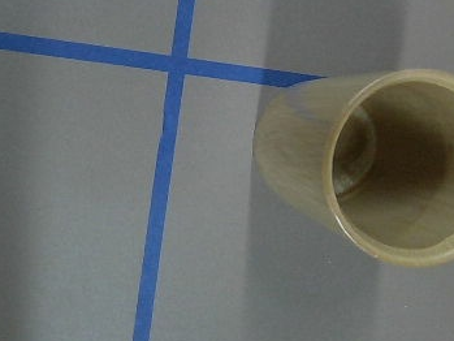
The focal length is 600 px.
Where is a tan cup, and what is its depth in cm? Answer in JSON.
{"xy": [397, 160], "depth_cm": 35.1}
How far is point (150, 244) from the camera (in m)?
0.370
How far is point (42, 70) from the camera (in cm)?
36.1
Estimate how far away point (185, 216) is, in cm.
37.2
